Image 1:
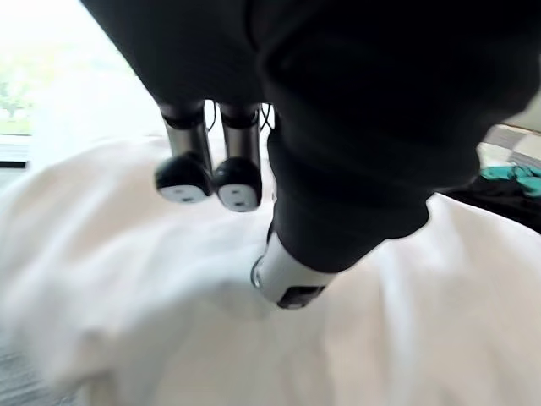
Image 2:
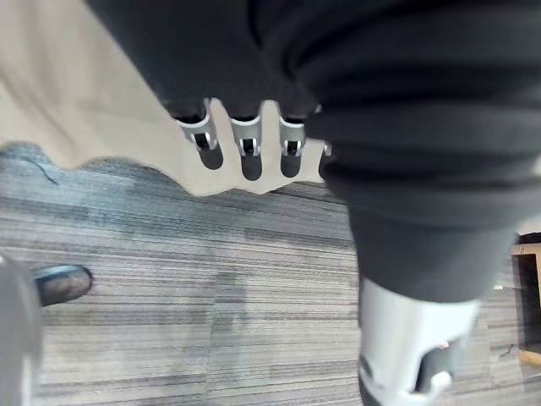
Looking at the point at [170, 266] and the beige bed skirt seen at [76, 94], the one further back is the point at [170, 266].
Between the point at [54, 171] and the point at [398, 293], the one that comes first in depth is the point at [398, 293].
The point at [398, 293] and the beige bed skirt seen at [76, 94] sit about 28.3 cm from each other.
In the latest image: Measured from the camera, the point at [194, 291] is 50.3 cm away.
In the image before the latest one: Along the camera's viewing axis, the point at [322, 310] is 11.5 cm out.
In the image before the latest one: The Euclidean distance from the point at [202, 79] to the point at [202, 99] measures 1.2 cm.
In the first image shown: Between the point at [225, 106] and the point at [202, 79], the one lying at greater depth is the point at [225, 106].
